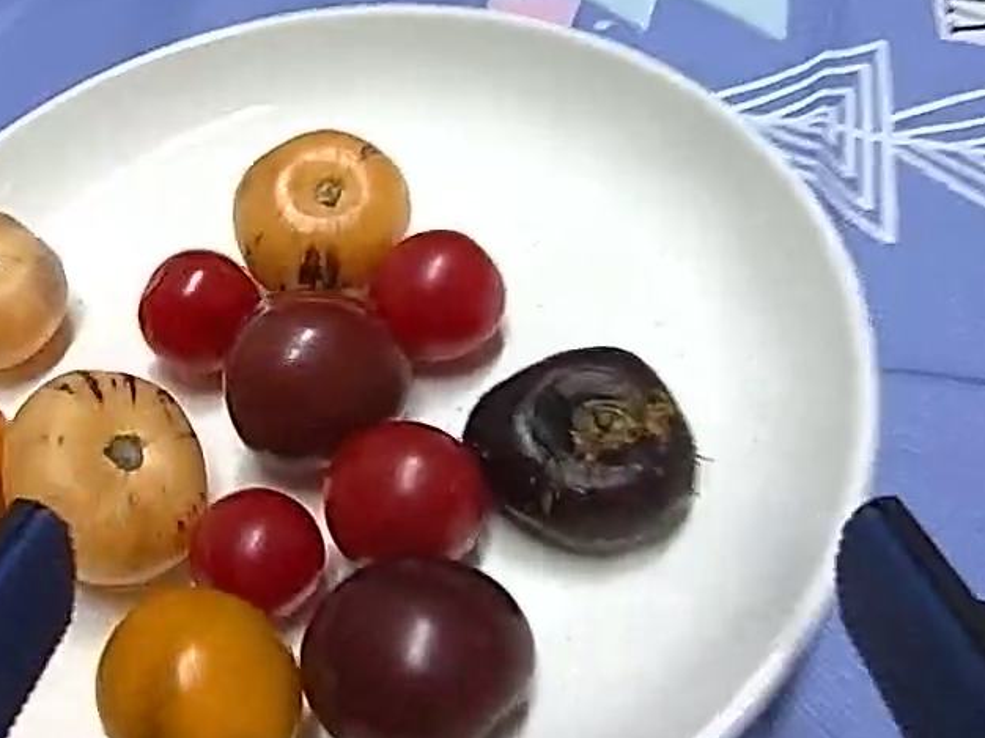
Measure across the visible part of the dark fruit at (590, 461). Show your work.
True size ≈ 4.3 cm
Opposite edges: (544, 361), (631, 549)
Size in pixels = √((631 − 544)² + (549 − 361)²) = 207 px
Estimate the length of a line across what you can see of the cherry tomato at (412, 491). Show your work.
True size ≈ 3.1 cm
Opposite edges: (322, 496), (487, 487)
Size in pixels = √((487 − 322)² + (496 − 487)²) = 165 px
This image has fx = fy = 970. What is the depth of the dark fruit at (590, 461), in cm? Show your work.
Depth = focal length × true size / size in pixels = 970 × 4.3 / 207 = 20.1 cm
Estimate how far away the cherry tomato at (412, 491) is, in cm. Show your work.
Depth = focal length × true size / size in pixels = 970 × 3.1 / 165 = 18.2 cm
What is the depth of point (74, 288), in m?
0.263
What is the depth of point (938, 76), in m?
0.309
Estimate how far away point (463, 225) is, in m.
0.267
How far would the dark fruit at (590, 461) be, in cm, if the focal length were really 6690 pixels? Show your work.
Depth = focal length × true size / size in pixels = 6690 × 4.3 / 207 = 139.0 cm
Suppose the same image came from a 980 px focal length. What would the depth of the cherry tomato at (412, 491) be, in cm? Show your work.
Depth = focal length × true size / size in pixels = 980 × 3.1 / 165 = 18.4 cm
